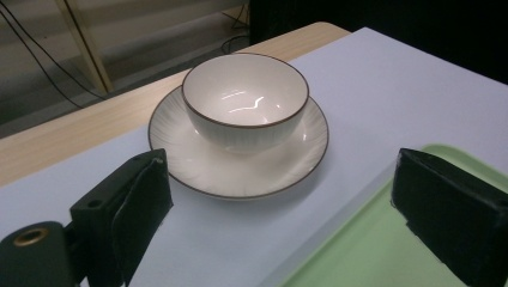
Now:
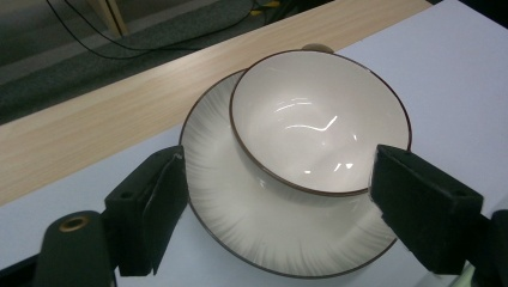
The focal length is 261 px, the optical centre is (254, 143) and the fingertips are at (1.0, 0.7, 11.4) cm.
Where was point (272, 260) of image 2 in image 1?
[230, 190]
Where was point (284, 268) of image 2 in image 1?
[240, 194]
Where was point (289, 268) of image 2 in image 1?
[244, 193]
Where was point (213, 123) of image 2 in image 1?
[177, 115]
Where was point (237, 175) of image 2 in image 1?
[198, 148]
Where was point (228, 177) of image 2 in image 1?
[190, 150]
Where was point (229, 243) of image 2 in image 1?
[192, 183]
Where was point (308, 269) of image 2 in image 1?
[260, 193]
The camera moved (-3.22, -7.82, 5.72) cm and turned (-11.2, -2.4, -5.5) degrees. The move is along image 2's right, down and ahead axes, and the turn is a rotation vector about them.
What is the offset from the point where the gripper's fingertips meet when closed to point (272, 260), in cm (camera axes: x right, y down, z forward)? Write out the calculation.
Same point in image 1: (230, 190)
Lens distortion: small
Corrected for the turn = (230, 190) rotated by (11.2, 2.4, 5.5) degrees = (239, 137)
Shift in y = 137 − 260 = -123 px
Pixels from centre = 137 − 143 = -6 px
Depth = (focal length × move down − pixels from centre × move ahead) / shift = (261 × (-7.82) − (-6) × 5.72) / (-123) = (-2041.02 − (-34.32)) / (-123) = -2006.7 / (-123) = 16.3 cm
Right of the camera = (x − centre x) × depth / focal length = (272 − 254) × 16.3 / 261 = 1.1 cm
Down from the camera = (y − centre y) × depth / focal length = (260 − 143) × 16.3 / 261 = 7.3 cm
From the fingertips = (right, down, depth) − fingertips = (1.1, 7.3, 16.3) − (1.0, 0.7, 11.4) = (0.1, 6.6, 4.9) cm
Is that point where the fingertips would close? no
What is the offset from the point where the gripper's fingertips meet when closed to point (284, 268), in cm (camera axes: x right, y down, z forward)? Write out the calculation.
Same point in image 1: (240, 194)
Lens distortion: small
Corrected for the turn = (240, 194) rotated by (11.2, 2.4, 5.5) degrees = (249, 141)
Shift in y = 141 − 268 = -127 px
Pixels from centre = 141 − 143 = -2 px
Depth = (focal length × move down − pixels from centre × move ahead) / shift = (261 × (-7.82) − (-2) × 5.72) / (-127) = (-2041.02 − (-11.44)) / (-127) = -2029.58 / (-127) = 16.0 cm
Right of the camera = (x − centre x) × depth / focal length = (284 − 254) × 16.0 / 261 = 1.8 cm
Down from the camera = (y − centre y) × depth / focal length = (268 − 143) × 16.0 / 261 = 7.7 cm
From the fingertips = (right, down, depth) − fingertips = (1.8, 7.7, 16.0) − (1.0, 0.7, 11.4) = (0.8, 7.0, 4.6) cm
Is that point where the fingertips would close? no
